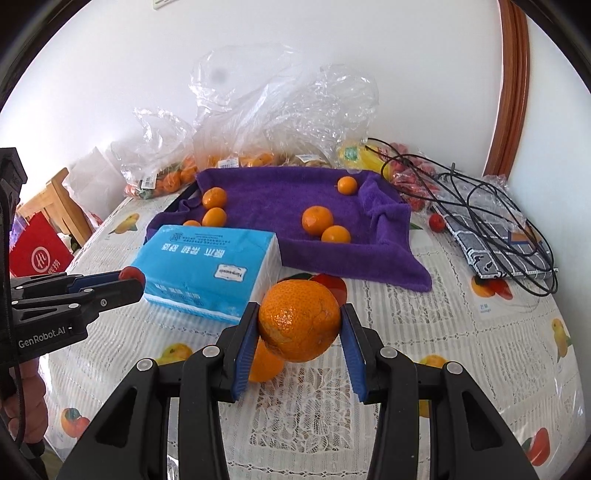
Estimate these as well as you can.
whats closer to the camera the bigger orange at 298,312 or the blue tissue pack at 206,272 the bigger orange
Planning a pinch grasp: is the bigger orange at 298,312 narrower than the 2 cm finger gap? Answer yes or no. no
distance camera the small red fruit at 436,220 29.9 cm
